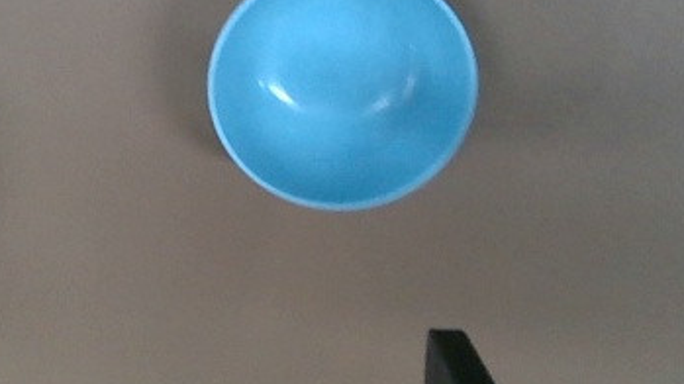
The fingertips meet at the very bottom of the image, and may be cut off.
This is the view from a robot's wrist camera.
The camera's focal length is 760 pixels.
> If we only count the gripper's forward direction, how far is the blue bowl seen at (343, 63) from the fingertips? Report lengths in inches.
Still 10.8 in.
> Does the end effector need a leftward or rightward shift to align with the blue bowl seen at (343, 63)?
Right, that's it.
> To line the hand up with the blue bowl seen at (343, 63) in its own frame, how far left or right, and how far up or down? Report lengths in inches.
The gripper should go 2.5 in to the right and 1.9 in up.
